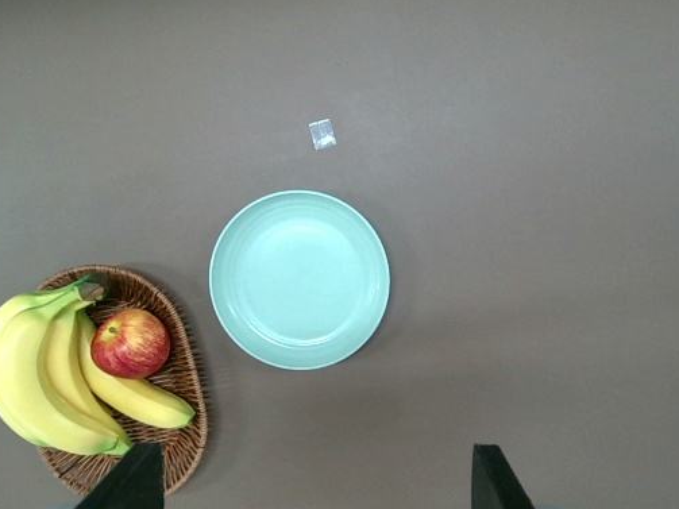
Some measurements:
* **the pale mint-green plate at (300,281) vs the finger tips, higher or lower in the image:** higher
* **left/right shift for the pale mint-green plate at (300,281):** 4.9 cm to the left
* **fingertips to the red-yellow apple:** 44.1 cm
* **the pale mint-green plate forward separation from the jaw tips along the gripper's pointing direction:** 42.8 cm
